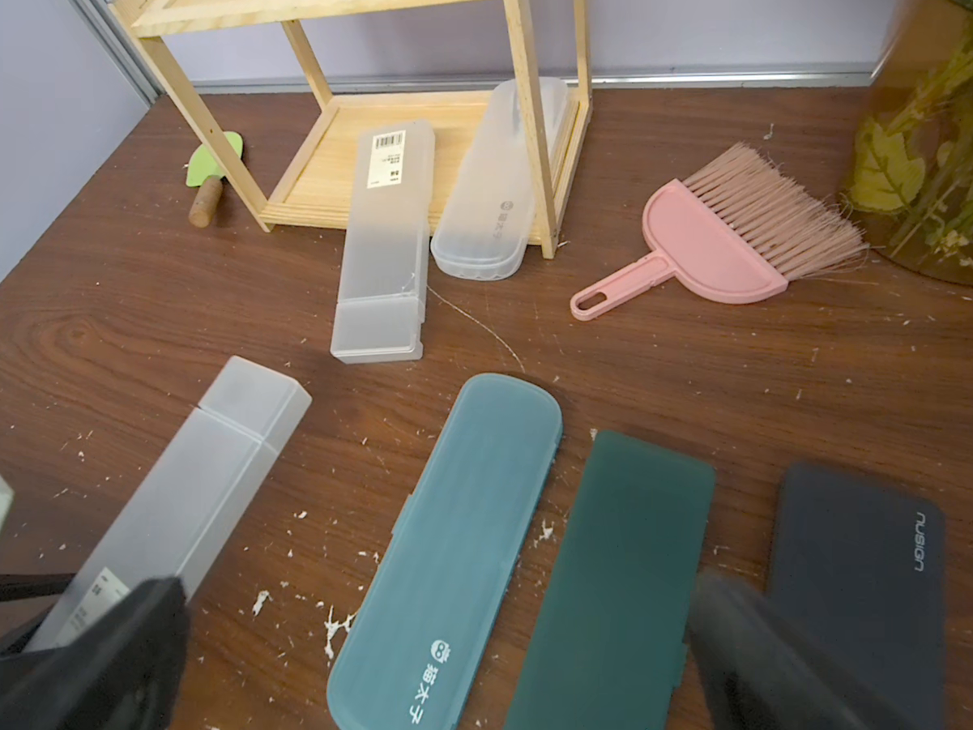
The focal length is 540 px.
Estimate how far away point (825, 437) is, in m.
0.331
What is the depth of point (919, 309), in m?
0.356
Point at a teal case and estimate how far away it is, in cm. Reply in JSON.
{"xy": [400, 681], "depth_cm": 30.5}
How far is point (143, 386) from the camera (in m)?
0.520
